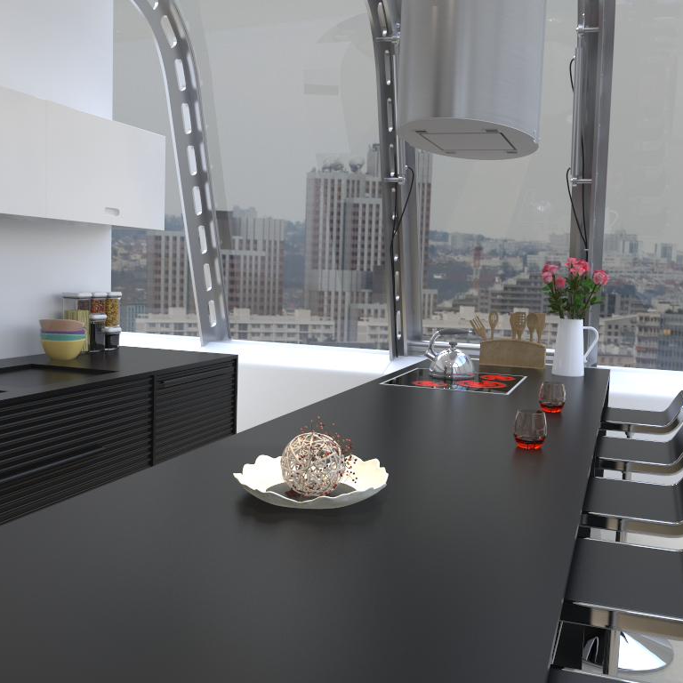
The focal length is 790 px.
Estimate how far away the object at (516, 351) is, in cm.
431.3
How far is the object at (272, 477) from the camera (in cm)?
174.2
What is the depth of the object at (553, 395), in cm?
291.8
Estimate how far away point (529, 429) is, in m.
2.244
